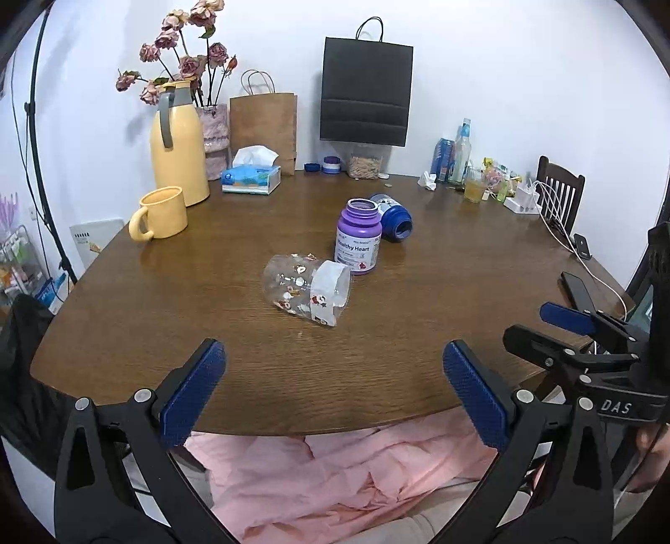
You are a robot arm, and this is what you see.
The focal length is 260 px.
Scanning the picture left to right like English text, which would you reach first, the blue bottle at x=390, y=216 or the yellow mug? the yellow mug
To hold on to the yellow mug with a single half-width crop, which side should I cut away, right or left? right
